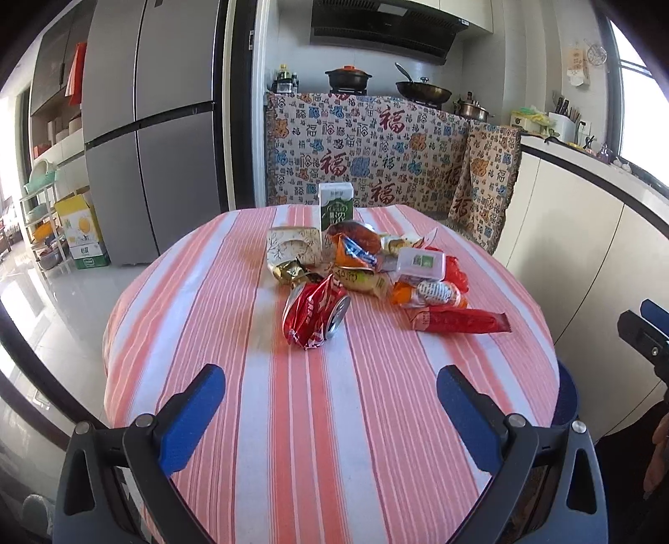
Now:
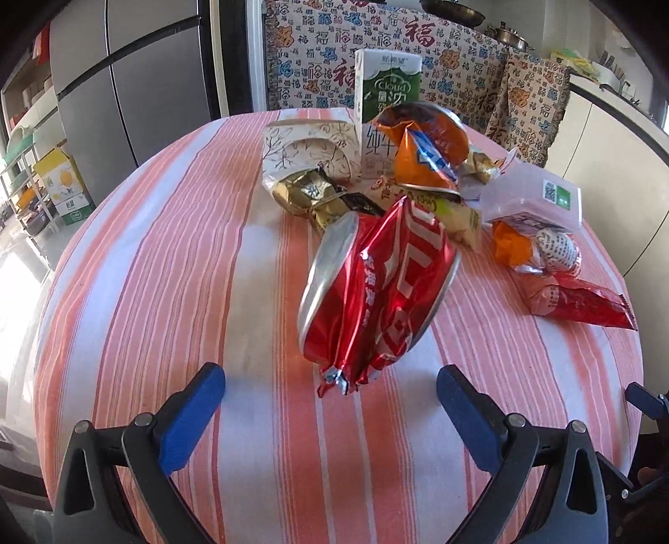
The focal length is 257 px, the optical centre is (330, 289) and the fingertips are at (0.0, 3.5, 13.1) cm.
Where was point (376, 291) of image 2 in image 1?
[313, 312]
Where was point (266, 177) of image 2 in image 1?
[269, 263]
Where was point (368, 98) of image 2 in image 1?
[324, 216]
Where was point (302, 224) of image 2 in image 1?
[287, 288]
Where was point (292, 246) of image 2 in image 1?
[282, 298]
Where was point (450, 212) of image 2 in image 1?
[364, 280]
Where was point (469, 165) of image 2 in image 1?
[385, 250]
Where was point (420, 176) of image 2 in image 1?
[348, 262]
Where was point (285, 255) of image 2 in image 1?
[278, 302]
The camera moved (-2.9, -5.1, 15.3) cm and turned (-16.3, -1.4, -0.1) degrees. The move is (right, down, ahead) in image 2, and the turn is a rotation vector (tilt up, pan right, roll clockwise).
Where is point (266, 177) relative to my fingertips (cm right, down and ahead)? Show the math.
Match in image 1: (269, 263)
Lens distortion: small
Without the rotation = (269, 263) rotated by (16.3, 1.4, 0.1) degrees = (272, 185)
Disparity in y = 185 - 177 = 8 px, too small to triangulate
Depth by eye: about 16.2 cm
Right of the camera: about -4.4 cm
Down from the camera: about -7.8 cm
From the fingertips = (right, down, depth) - fingertips = (-4.4, -7.8, 16.2) - (0.0, 3.5, 13.1) = (-4.4, -11.3, 3.1) cm
Between the fingers? no
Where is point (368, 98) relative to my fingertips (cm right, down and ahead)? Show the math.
Match in image 1: (324, 216)
Lens distortion: too large to triangulate
Depth by eye: about 15.2 cm
Right of the camera: about 2.9 cm
Down from the camera: about -14.4 cm
From the fingertips = (right, down, depth) - fingertips = (2.9, -14.4, 15.2) - (0.0, 3.5, 13.1) = (2.9, -17.9, 2.1) cm
Between the fingers? no
